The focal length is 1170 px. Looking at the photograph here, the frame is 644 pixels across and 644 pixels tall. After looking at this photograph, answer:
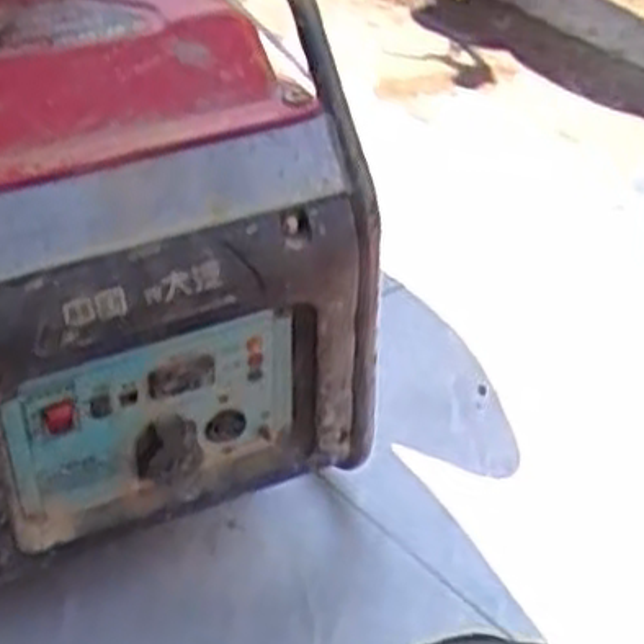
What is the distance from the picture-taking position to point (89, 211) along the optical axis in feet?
2.73

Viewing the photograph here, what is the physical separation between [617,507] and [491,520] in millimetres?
683

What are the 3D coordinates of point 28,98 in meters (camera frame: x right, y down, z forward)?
(-0.214, -0.162, 0.865)

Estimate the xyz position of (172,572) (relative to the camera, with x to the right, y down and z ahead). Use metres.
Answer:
(-0.133, 0.222, 1.024)

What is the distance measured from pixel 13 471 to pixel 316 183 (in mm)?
320

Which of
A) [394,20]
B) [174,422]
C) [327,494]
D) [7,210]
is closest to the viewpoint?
[7,210]

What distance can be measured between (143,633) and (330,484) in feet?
0.76

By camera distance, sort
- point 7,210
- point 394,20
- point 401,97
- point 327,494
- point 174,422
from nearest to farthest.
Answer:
point 7,210 → point 174,422 → point 327,494 → point 401,97 → point 394,20

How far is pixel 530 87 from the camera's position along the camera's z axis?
1795mm

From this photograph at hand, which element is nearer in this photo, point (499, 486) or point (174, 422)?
point (174, 422)

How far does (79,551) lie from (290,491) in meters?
0.22

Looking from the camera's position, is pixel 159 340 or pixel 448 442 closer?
pixel 159 340

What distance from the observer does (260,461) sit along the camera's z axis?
3.239ft

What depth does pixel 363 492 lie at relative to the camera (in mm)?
1106

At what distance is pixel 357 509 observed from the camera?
1098 millimetres

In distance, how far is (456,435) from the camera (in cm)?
114.9

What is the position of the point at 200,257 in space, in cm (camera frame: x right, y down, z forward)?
(-8.9, -4.7, 86.0)

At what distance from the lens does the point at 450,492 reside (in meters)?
1.16

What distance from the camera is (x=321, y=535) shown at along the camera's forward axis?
107.8cm

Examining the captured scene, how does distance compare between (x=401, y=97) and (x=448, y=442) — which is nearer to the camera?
(x=448, y=442)

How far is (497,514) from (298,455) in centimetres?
26.8

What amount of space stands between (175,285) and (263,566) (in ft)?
1.03

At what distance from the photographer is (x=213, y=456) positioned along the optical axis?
3.281ft
